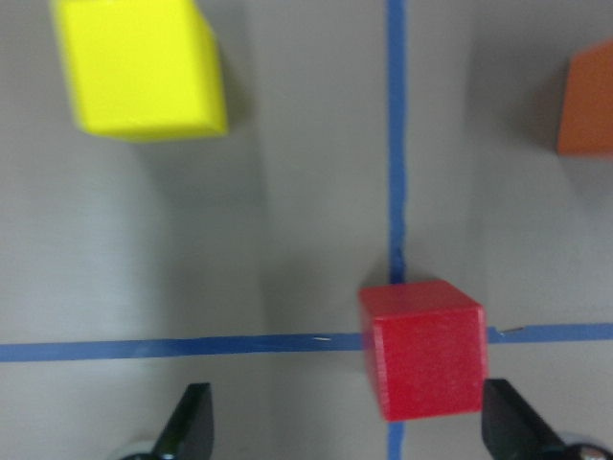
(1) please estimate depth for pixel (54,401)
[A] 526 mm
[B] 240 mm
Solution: [B]
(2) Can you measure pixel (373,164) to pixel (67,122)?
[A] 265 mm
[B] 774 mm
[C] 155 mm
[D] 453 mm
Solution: [C]
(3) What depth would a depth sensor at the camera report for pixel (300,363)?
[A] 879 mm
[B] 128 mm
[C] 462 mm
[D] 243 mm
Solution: [D]
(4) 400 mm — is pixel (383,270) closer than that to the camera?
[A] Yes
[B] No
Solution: [A]
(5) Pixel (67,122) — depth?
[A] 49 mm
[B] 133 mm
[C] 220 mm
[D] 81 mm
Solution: [C]
